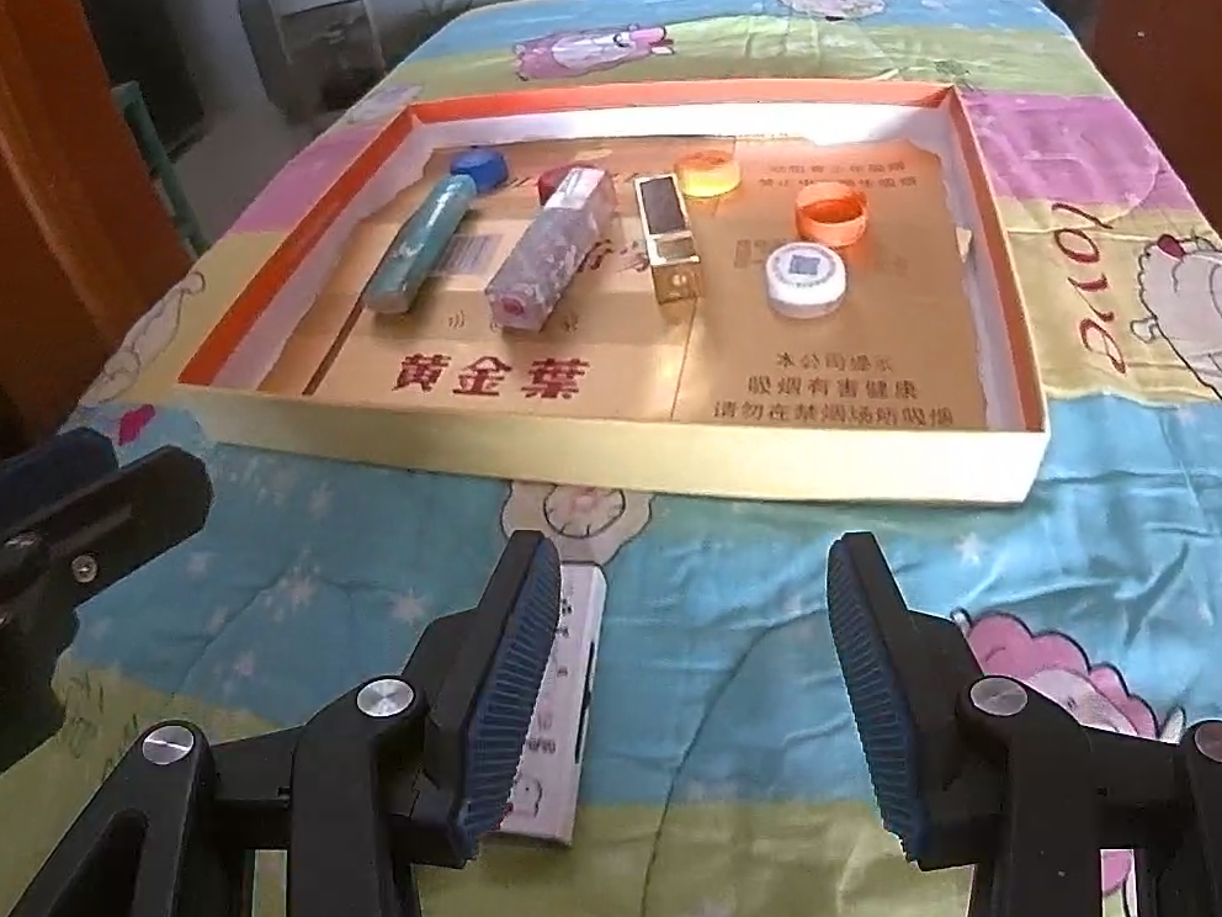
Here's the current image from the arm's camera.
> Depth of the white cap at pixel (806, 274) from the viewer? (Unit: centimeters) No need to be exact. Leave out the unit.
27
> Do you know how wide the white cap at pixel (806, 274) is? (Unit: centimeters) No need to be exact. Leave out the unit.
3
